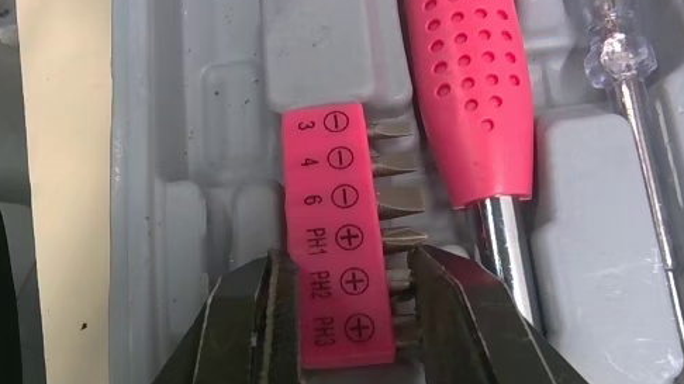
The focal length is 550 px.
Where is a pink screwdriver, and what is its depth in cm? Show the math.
Pixel: (470, 68)
Edges: (419, 101), (530, 85)
Apparent size = √((530 - 419)² + (101 - 85)²) = 112 px
True size ≈ 2.1 cm
Depth = focal length × true size / apparent size = 550 × 2.1 / 112 = 10.3 cm
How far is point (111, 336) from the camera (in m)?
0.10
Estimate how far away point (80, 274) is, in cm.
12.8
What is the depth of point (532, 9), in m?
0.12
